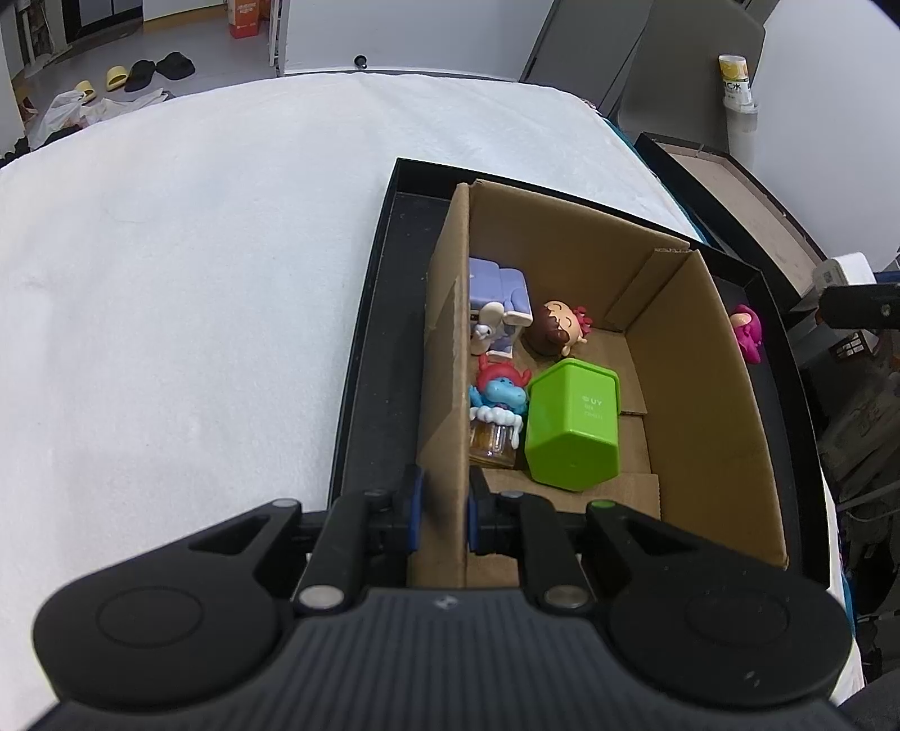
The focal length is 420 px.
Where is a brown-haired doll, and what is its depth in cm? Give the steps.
Position in the image: (556, 328)
Edge pixels: (549, 356), (564, 303)
Span in pixels = √((564 - 549)² + (356 - 303)²) = 55 px
Real span ≈ 3.5 cm
Distance from the camera = focal length · real span / span in pixels = 420 · 3.5 / 55 = 26.7 cm
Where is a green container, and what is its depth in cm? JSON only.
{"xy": [574, 422], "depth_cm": 19.3}
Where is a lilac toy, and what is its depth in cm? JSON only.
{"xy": [497, 290], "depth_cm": 23.3}
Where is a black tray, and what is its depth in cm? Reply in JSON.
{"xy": [382, 359], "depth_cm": 25.9}
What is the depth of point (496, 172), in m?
0.383
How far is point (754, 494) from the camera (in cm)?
15.6
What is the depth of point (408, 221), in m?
0.325
